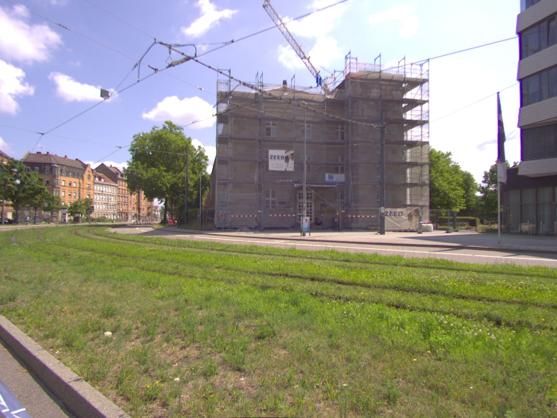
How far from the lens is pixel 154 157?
61760mm

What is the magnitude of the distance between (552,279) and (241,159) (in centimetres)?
2626

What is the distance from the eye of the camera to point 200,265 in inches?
394

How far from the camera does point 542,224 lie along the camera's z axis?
29.1 metres

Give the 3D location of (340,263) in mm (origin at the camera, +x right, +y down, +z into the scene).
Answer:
(1991, 1675, 11181)

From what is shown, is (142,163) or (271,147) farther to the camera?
(142,163)

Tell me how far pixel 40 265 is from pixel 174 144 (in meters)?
49.5

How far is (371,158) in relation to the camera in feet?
113

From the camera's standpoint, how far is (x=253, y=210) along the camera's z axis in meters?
33.3

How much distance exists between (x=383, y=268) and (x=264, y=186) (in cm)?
2473

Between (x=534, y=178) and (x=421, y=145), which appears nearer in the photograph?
(x=534, y=178)

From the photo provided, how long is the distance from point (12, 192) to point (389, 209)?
63.0 metres

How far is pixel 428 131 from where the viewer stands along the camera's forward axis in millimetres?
34224

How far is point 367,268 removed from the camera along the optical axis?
9580 millimetres

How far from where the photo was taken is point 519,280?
7.67 m

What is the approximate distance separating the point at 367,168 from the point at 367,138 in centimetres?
294

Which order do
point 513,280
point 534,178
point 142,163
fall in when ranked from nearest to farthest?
point 513,280 → point 534,178 → point 142,163

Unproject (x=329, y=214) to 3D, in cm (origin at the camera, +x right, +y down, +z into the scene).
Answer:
(508, 54, 3492)

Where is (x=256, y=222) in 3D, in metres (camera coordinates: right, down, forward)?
(-2.12, 1.29, 33.31)

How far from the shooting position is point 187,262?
10.5 metres

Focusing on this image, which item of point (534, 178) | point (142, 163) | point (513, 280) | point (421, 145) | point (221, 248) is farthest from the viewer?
point (142, 163)

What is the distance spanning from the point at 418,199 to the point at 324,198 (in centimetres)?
885

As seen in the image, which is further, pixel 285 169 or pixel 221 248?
pixel 285 169
